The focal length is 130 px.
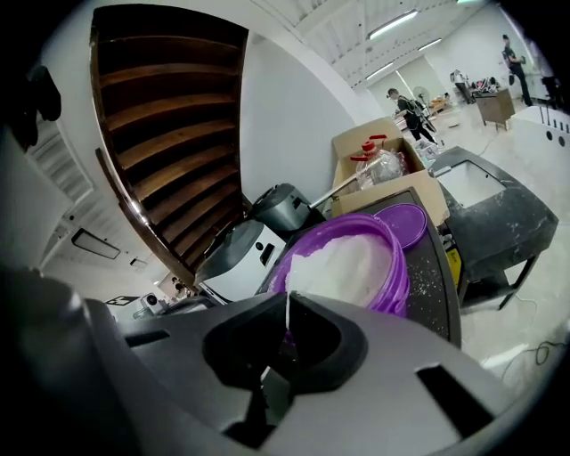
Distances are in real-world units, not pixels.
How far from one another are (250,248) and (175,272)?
129.6 centimetres

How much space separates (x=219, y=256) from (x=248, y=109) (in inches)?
57.80

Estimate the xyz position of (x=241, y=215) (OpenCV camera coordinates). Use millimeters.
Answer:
(-772, -182, 2175)

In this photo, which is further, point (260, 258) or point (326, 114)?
point (326, 114)

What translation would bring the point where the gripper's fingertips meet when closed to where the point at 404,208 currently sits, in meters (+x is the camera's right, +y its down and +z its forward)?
(0.320, -0.099, 0.188)

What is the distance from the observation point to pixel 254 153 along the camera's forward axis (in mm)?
1464

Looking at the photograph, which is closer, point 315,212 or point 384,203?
point 384,203

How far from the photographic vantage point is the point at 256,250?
744 millimetres

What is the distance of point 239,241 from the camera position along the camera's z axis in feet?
2.299

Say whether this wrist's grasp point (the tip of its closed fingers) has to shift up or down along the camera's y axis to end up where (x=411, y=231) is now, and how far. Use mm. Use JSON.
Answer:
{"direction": "up", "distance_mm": 42}

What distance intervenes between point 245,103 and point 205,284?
65.88 inches

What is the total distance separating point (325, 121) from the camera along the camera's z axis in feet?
3.371

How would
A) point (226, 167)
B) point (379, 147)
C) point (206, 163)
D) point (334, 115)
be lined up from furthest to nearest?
point (226, 167), point (206, 163), point (334, 115), point (379, 147)

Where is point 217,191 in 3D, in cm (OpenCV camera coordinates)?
(-92.0, -45.8, 162.0)

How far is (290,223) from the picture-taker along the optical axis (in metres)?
1.218

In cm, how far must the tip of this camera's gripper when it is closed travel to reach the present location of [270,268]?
67.4

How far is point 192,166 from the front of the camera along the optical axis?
3.485 feet

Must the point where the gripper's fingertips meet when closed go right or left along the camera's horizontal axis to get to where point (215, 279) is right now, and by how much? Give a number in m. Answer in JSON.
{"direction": "left", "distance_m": 0.369}

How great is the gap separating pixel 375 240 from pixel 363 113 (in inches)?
63.20

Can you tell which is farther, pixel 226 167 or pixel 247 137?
pixel 226 167

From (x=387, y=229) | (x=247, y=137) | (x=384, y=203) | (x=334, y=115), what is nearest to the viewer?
(x=387, y=229)

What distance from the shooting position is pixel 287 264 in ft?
0.673

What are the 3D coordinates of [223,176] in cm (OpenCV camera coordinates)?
(-78.5, -59.5, 148.5)

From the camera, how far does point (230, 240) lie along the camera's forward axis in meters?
0.683

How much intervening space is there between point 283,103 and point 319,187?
94.5 cm

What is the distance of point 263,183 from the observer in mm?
1723

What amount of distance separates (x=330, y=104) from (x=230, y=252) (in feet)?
4.583
